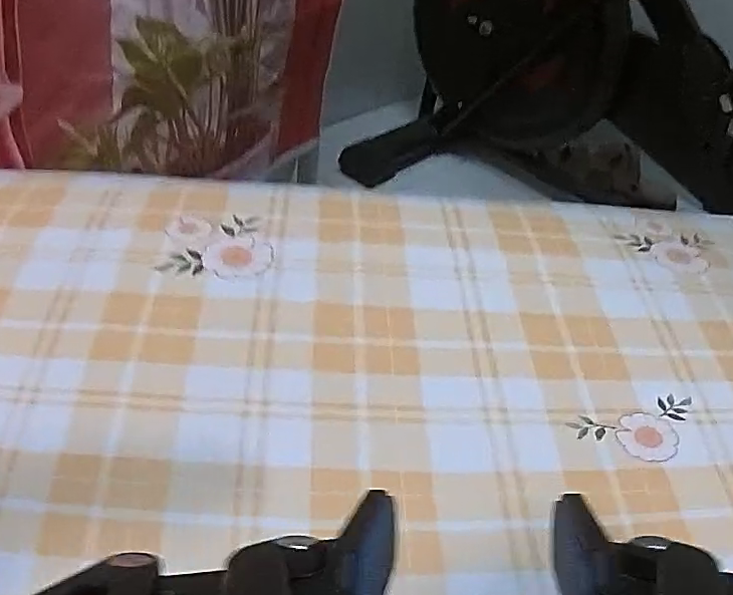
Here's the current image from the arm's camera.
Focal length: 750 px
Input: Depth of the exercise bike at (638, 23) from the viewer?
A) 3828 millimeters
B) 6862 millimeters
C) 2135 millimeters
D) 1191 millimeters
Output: D
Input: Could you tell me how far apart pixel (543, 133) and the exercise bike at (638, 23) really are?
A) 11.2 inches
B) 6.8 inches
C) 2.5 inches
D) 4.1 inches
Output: A
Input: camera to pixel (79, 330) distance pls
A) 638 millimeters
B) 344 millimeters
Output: B
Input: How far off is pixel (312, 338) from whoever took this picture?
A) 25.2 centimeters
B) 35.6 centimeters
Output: B
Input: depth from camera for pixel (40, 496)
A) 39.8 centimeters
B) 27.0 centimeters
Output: B
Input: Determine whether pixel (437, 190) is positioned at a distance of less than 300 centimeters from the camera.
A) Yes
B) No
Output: A
